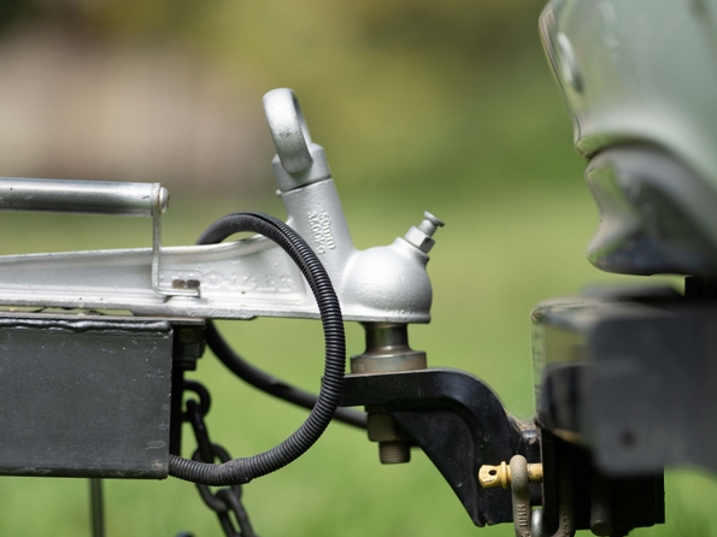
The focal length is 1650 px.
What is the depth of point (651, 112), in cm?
87.7
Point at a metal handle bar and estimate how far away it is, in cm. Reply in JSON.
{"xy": [39, 202], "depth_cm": 103.5}
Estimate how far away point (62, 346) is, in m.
1.01
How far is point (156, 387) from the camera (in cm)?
101.2
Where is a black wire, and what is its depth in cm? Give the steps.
Location: (329, 366)
Endpoints: (262, 474), (298, 234)
Size in pixels = √((298 − 262)² + (474 − 234)²) = 243 px
Actual size ≈ 15.2 cm
Distance = focal length × actual size ÷ size in pixels = 1650 × 15.2 ÷ 243 = 103.2 cm
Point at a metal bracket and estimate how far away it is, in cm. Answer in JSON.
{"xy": [172, 267], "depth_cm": 105.6}
